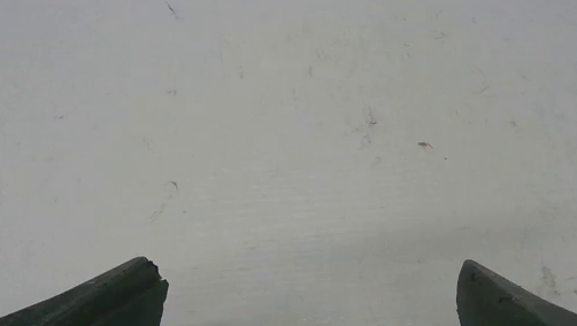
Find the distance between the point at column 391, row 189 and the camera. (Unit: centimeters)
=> The camera is 22.0 centimeters from the point at column 391, row 189.
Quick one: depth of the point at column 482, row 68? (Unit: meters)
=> Looks like 0.258 meters.
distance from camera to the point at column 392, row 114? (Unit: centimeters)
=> Looks like 24.4 centimeters.
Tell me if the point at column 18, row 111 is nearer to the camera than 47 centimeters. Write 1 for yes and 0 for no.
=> 1
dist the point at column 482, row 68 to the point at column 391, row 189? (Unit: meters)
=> Just about 0.090 meters.
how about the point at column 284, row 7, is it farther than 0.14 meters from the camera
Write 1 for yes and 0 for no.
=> 1
